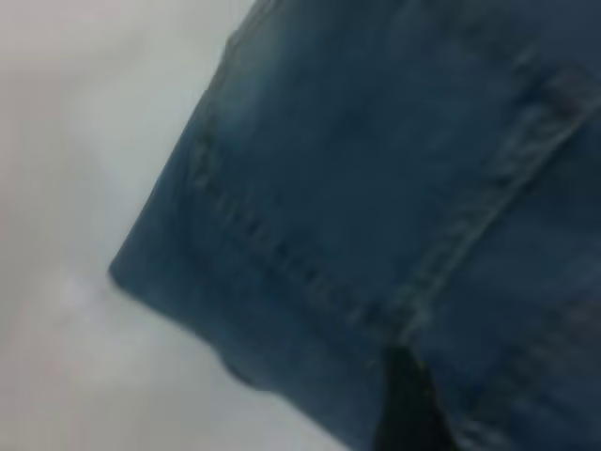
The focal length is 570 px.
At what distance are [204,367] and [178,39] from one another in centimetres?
17.6

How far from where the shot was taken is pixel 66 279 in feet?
1.098

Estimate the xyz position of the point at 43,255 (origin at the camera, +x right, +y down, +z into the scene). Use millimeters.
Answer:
(-149, 14, 341)

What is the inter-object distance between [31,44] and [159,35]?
0.091 meters

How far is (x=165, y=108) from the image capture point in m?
0.310

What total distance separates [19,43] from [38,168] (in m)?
0.078

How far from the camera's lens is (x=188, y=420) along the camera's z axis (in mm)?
306

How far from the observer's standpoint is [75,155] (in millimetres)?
332

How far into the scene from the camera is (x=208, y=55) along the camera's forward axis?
30.1cm

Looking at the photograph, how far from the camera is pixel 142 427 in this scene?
31.7 cm

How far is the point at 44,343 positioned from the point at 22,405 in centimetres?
4.3

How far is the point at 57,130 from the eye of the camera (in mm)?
337

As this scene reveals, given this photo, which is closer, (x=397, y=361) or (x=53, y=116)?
(x=397, y=361)

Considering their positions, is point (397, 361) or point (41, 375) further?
point (41, 375)

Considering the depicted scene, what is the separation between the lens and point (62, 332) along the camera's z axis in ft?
1.103

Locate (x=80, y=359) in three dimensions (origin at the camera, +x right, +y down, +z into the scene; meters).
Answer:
(-0.124, 0.074, 0.332)
